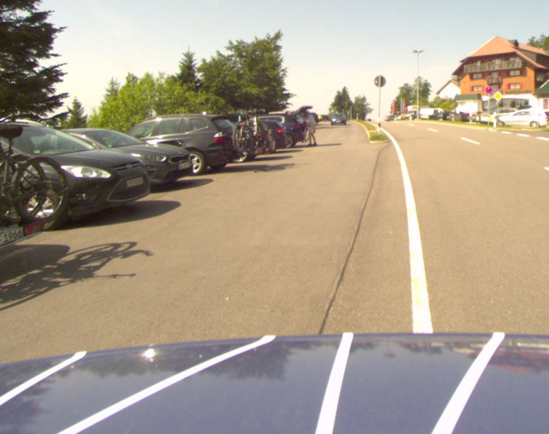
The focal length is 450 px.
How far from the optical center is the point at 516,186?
341 inches

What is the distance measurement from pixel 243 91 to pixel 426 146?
23.5 m

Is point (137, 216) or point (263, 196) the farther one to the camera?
point (263, 196)

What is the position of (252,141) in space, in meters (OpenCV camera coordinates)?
(-0.52, -2.03, 12.07)

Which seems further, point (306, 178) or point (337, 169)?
point (337, 169)

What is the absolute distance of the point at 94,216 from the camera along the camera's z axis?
22.7 feet

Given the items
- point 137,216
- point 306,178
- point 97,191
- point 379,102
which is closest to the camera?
point 97,191

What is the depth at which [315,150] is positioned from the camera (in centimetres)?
1952

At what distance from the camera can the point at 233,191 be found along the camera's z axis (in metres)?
9.96

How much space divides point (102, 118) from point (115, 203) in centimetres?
3104

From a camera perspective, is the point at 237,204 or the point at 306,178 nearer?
the point at 237,204

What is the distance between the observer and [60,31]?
581 inches

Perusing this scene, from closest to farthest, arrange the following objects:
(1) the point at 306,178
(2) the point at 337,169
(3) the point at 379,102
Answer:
1. (1) the point at 306,178
2. (2) the point at 337,169
3. (3) the point at 379,102

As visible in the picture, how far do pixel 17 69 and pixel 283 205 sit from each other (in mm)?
11560

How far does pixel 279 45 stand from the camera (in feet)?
134

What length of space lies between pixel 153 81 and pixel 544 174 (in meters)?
32.2

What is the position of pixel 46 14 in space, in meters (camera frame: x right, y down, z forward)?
(-7.68, -6.94, 15.59)

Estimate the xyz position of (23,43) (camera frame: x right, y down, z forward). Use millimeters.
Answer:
(-7545, -5354, 14255)

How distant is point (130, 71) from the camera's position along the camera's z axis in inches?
2290

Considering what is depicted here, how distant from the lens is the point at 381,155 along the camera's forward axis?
16.0 m

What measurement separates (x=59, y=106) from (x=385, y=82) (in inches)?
558

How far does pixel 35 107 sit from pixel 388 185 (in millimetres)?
11971

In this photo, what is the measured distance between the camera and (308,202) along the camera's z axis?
8372mm
